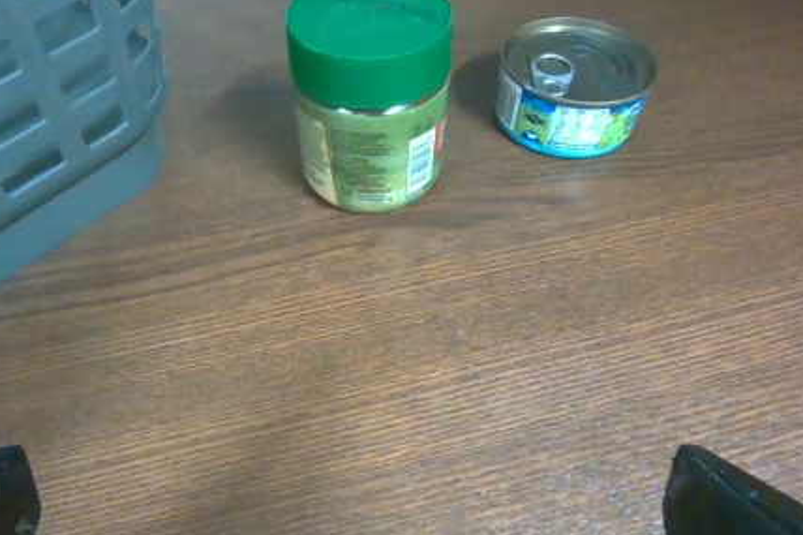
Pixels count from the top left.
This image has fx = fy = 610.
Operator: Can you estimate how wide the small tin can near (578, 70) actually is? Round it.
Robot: 0.07 m
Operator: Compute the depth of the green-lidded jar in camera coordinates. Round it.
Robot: 0.24 m
